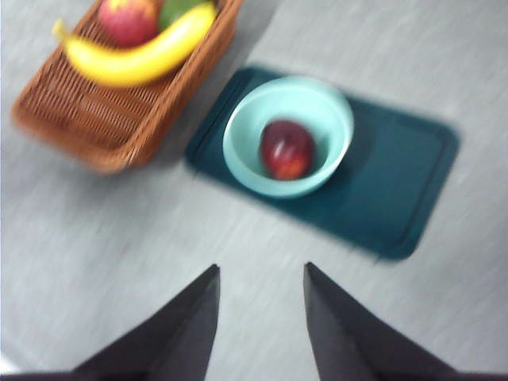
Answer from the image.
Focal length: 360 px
**Question:** What's the z-distance of the teal bowl near (239, 152) from the camera?
**Answer:** 355 millimetres.

**Question:** Does the ray from the fingers go within 20 millimetres of the teal bowl near (239, 152)? (Y/N)
**Answer:** N.

